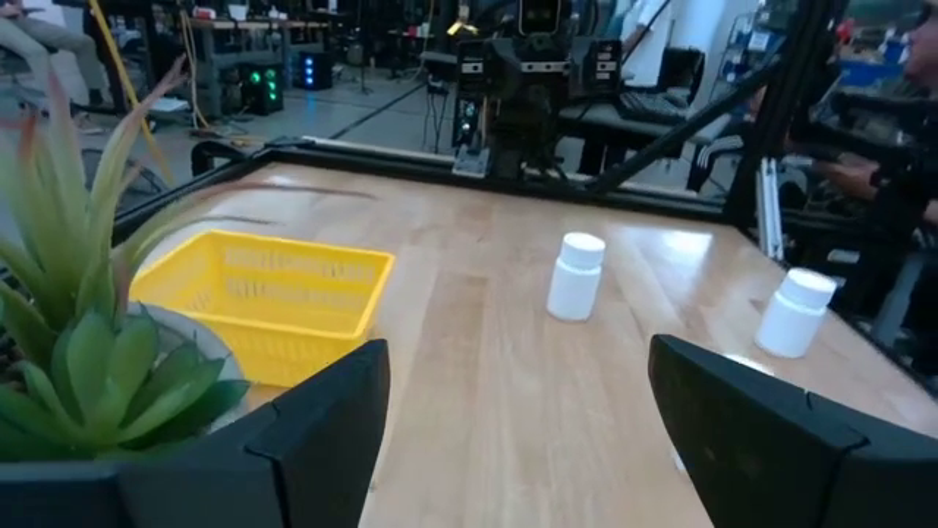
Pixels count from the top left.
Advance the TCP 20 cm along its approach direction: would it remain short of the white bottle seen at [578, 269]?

Yes

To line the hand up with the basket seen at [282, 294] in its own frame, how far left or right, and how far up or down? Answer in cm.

Aligning the claw with the basket seen at [282, 294] in gripper coordinates takes 16.3 cm left and 9.2 cm down.

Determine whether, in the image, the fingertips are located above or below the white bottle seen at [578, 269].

In the image, the fingertips are below the white bottle seen at [578, 269].

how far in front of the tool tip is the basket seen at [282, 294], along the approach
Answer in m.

That'd be 0.250 m.

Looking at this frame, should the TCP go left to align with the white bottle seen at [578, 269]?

No

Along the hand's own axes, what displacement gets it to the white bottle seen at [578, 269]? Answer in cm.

Move 7.7 cm right, 8.2 cm down and 28.0 cm forward.

